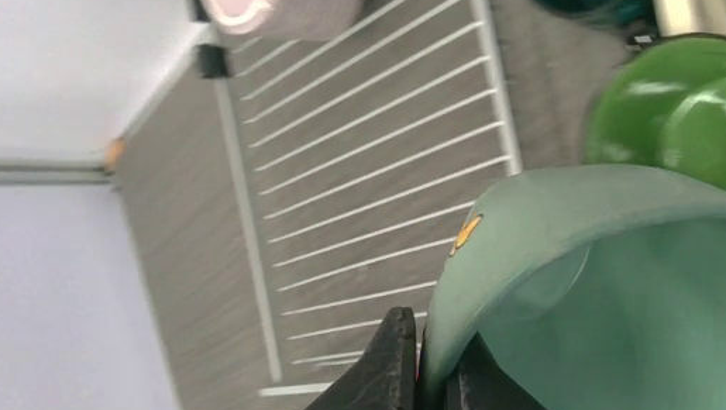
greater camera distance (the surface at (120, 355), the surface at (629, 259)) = The surface at (120, 355)
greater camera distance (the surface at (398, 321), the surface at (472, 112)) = The surface at (472, 112)
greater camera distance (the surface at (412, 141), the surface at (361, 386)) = The surface at (412, 141)
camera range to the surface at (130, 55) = 785 mm
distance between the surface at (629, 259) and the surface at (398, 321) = 67 mm
